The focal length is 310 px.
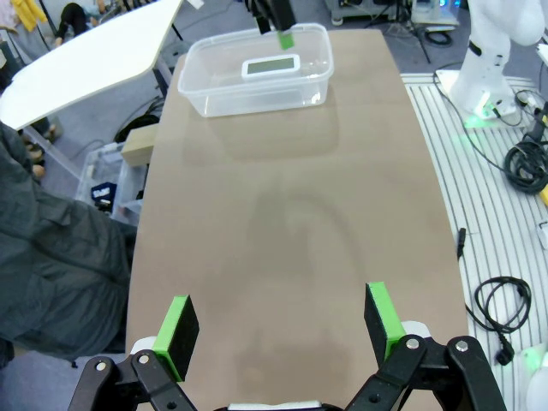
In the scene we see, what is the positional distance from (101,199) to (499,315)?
207.2 cm

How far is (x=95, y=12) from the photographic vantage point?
110.25 inches

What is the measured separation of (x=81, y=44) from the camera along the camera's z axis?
1.111 m

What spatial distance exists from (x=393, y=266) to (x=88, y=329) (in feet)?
1.987

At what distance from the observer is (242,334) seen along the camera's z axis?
477 millimetres

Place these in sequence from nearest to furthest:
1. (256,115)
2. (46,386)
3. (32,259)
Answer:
(32,259) → (256,115) → (46,386)

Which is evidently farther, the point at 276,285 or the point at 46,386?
the point at 46,386

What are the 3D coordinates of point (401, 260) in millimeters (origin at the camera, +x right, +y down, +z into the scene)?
(207, 84, 488)

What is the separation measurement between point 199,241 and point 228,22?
2691mm

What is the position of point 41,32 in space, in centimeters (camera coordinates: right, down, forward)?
(-306.1, -231.1, 270.7)

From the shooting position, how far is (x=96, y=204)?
1.786 metres

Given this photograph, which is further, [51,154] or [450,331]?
[51,154]

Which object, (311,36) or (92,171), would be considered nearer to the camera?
(311,36)

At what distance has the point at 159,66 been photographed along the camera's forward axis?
43.11 inches

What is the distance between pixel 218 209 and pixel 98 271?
0.941 ft

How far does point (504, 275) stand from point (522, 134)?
1.458 ft

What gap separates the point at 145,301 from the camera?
20.58 inches

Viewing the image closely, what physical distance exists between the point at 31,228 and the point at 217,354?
0.391 meters

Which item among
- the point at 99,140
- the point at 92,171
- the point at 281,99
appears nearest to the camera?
the point at 281,99

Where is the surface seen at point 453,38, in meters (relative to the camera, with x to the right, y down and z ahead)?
(1.457, -1.418, 2.002)

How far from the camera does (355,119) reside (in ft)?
2.057

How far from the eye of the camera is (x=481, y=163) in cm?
68.3

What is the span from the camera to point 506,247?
0.582 metres
